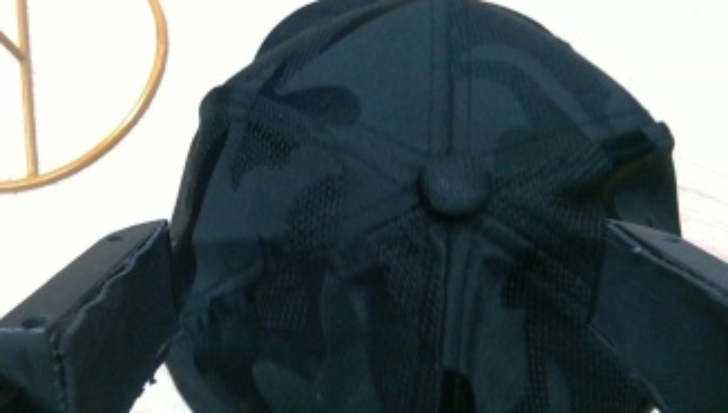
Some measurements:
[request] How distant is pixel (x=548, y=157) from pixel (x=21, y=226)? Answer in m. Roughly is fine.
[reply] 0.25 m
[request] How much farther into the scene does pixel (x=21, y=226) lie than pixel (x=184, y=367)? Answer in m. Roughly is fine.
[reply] 0.11 m
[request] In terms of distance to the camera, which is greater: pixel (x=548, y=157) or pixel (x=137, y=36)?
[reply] Pixel (x=137, y=36)
